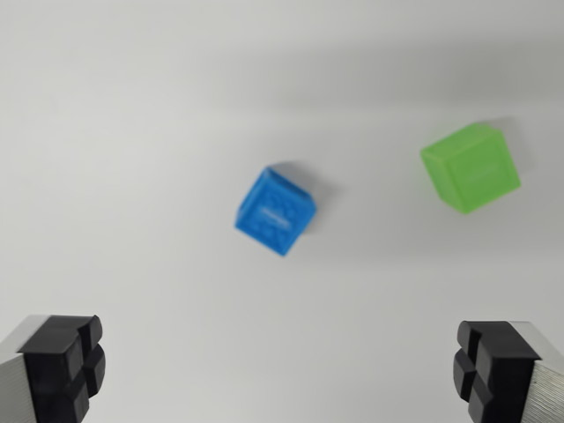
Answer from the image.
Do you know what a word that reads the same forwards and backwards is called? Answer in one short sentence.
It is called a palindrome.

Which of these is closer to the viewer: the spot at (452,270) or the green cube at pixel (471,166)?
green cube at pixel (471,166)

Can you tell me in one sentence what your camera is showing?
A blue cube and a green cube sit apart on a plain white surface, with dark gripper fingertips visible at the two lower corners.

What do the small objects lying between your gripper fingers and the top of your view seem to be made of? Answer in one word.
Plastic

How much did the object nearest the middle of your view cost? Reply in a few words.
Can't tell from the photo.

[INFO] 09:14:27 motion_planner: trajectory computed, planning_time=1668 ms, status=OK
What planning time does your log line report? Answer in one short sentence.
The reported planning time is 1668 ms.

